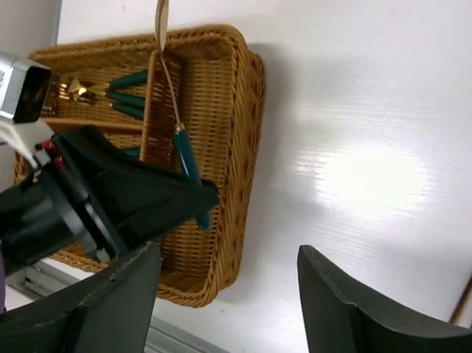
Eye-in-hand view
Distance from the fingertips to the teal utensil handle at column 190, row 170: 149 millimeters.
The wicker tray at column 221, row 85 lies roughly 324 millimeters from the fingertips.
